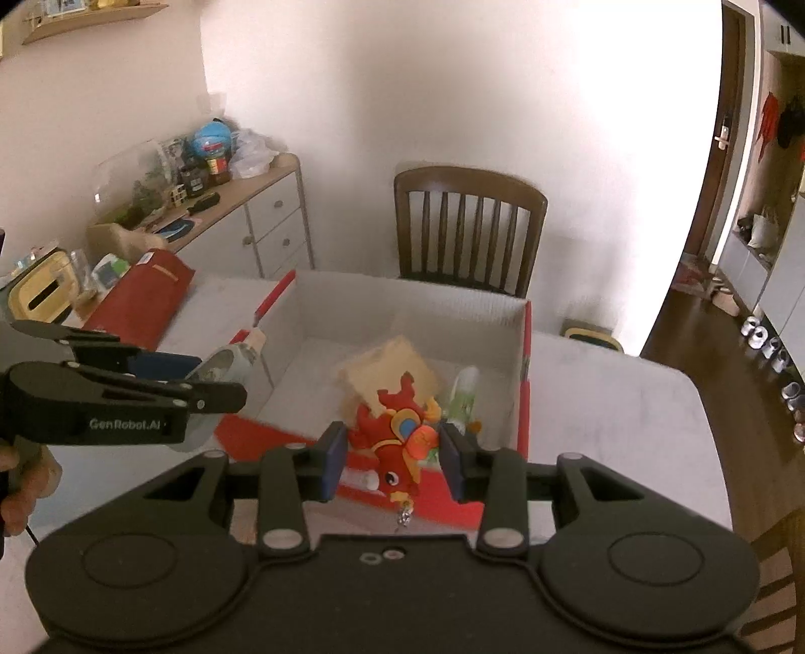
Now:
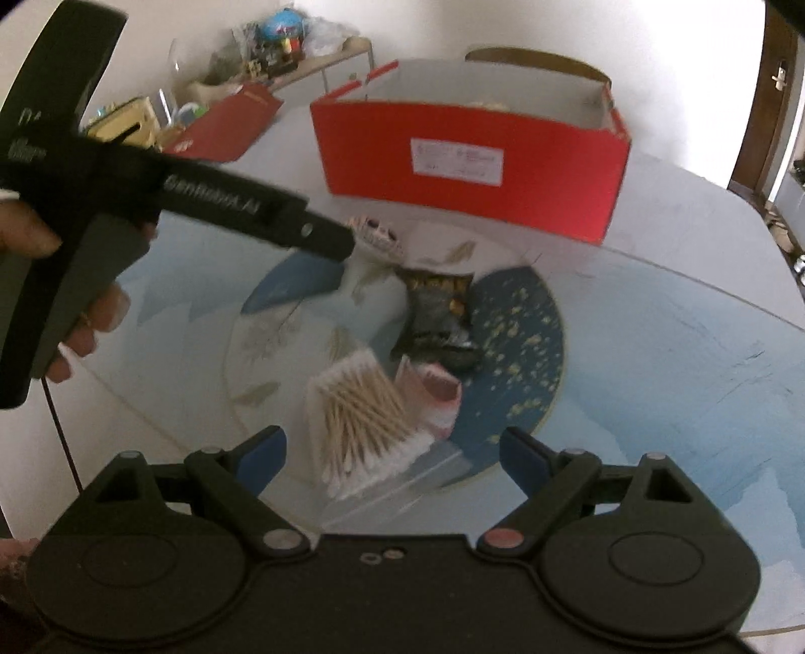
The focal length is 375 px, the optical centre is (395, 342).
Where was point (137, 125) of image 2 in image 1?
[55, 283]
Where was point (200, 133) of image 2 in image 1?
[112, 317]
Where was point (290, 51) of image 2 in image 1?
[216, 171]
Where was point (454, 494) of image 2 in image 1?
out of view
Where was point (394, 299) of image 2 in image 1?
hidden
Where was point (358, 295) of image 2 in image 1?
hidden
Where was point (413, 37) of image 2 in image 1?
[343, 155]
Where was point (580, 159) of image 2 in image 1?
hidden
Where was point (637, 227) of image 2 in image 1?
hidden
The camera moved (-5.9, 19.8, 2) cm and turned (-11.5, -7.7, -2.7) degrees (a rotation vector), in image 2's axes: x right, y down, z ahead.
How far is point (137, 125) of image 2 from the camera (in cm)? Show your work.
Match in image 1: (55, 283)
Lens distortion: too large to triangulate
Depth by eye: about 56.1 cm
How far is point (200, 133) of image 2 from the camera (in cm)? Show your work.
Match in image 1: (112, 317)
Lens distortion: too large to triangulate
Depth by eye: about 50.0 cm
